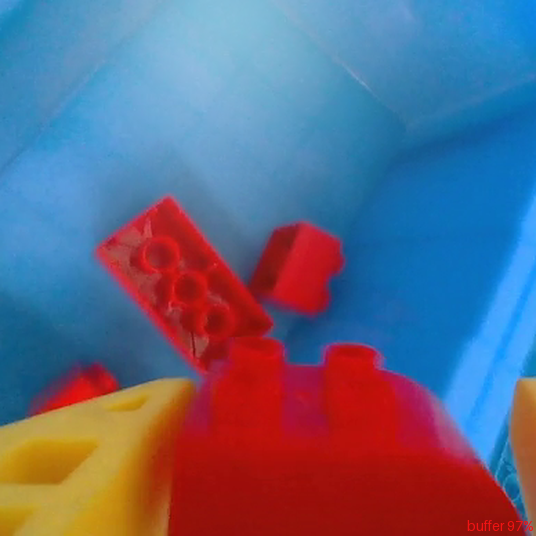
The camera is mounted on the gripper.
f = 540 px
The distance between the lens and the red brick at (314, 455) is 6.2 cm.
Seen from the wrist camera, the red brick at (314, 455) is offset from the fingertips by 0.5 cm to the left.
